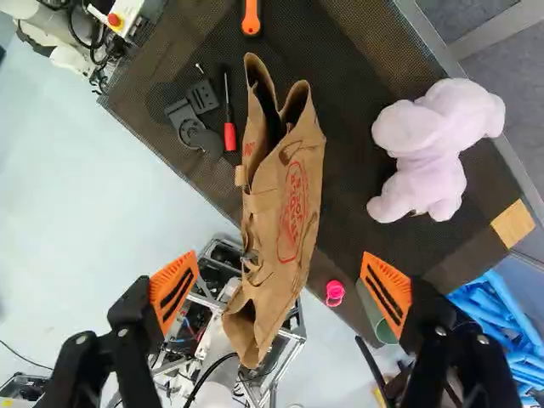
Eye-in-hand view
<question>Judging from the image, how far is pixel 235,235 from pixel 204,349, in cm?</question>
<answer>~64.0 cm.</answer>
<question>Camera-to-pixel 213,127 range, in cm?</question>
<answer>~49.8 cm.</answer>
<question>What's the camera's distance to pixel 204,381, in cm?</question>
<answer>~58.9 cm.</answer>
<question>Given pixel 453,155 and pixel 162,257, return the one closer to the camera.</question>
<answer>Pixel 453,155.</answer>
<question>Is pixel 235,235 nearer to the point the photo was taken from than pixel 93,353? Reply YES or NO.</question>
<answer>NO.</answer>
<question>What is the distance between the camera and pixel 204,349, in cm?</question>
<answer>~76.8 cm.</answer>
